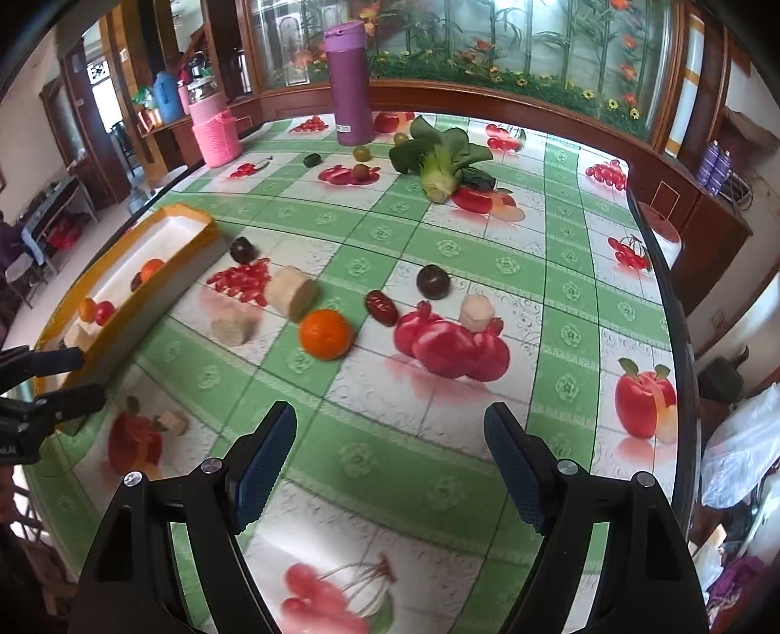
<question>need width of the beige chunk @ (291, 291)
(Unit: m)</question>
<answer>I'd say 0.036 m.</answer>
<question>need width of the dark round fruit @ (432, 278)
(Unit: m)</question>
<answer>I'd say 0.027 m.</answer>
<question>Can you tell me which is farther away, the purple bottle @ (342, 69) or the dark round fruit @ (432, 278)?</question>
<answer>The farther one is the purple bottle.</answer>
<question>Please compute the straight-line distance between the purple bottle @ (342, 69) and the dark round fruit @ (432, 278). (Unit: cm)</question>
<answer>I get 37.4 cm.</answer>
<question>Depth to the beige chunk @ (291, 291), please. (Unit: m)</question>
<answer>That's 0.210 m.</answer>
